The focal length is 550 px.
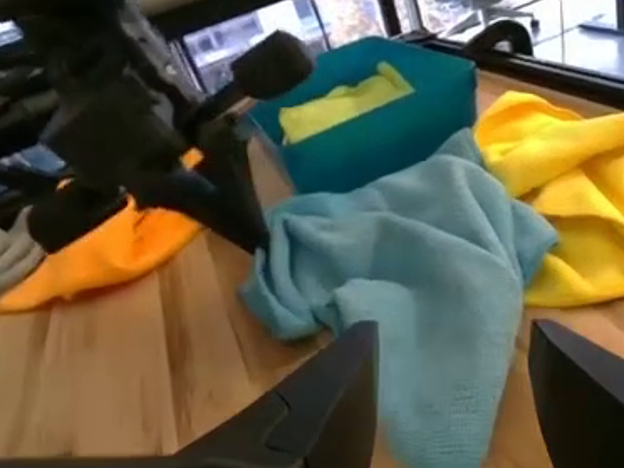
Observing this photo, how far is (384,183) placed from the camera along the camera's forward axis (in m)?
0.396

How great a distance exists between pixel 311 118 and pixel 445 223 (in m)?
0.325

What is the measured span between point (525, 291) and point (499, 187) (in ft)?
0.215

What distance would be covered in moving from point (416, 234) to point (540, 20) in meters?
3.644

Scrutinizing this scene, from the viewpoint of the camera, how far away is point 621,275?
0.270m

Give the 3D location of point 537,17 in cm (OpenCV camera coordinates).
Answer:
(146.0, -140.9, 337.2)

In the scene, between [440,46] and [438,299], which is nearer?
[438,299]

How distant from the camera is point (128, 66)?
0.998 ft

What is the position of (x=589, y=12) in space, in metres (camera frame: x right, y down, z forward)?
(1.769, -1.424, 3.264)

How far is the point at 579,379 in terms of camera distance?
7.6 centimetres

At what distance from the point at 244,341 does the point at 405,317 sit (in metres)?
0.122

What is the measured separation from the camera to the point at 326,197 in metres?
0.377

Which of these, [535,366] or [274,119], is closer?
[535,366]

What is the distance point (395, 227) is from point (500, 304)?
8.4 centimetres

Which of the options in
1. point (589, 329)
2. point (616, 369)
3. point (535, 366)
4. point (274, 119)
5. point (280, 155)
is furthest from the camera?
point (274, 119)

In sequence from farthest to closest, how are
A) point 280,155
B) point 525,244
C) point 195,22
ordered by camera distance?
1. point 195,22
2. point 280,155
3. point 525,244

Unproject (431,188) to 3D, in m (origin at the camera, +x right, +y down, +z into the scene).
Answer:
(0.079, -0.030, 0.350)

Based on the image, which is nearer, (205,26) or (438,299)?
(438,299)

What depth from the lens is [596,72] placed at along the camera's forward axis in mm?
476

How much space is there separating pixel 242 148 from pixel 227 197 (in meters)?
0.031

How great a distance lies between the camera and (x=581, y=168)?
33.4 cm

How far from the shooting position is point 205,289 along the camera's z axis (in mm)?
425

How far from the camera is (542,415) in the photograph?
9.2 centimetres
